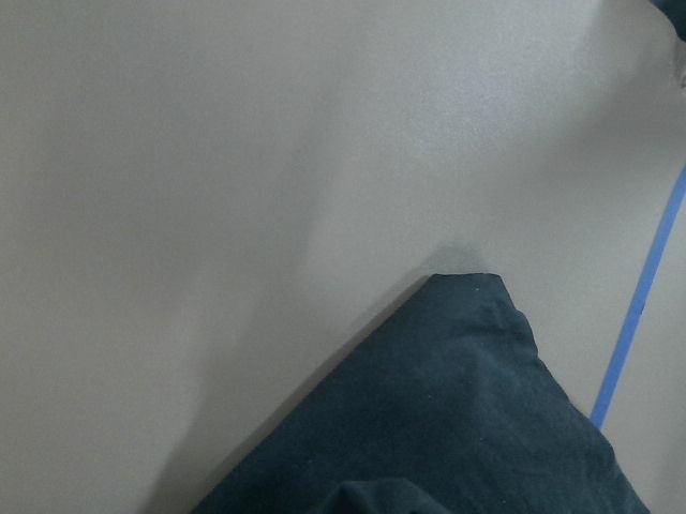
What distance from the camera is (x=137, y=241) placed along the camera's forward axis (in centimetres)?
19.9

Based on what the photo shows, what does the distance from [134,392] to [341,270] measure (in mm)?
99

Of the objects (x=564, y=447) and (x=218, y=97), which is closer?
(x=218, y=97)

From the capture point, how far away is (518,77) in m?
0.266

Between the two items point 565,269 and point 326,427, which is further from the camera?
point 565,269

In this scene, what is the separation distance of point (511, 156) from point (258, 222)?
139 mm

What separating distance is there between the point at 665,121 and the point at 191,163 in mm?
277

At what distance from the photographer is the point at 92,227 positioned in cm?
19.4

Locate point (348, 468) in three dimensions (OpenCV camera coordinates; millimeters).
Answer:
(2, 89, 212)

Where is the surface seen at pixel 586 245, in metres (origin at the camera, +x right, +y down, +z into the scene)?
(0.135, -0.008, 0.277)

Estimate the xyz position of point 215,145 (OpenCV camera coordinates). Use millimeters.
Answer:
(-54, -49, 211)

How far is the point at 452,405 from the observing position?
0.768 ft

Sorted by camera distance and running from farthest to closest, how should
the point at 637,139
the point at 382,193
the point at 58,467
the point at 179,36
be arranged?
the point at 637,139 > the point at 382,193 > the point at 179,36 > the point at 58,467

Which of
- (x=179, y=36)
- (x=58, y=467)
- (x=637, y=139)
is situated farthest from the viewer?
(x=637, y=139)

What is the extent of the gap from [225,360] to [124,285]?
5.0cm

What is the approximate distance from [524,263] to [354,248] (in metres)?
0.096

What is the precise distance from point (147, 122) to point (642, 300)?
27.9 centimetres

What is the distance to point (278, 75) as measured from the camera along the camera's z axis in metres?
0.221

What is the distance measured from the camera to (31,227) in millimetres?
187

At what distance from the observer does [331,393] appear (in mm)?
213

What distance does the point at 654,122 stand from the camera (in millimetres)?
297

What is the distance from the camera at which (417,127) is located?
24.4 centimetres

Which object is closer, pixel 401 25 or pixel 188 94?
pixel 188 94
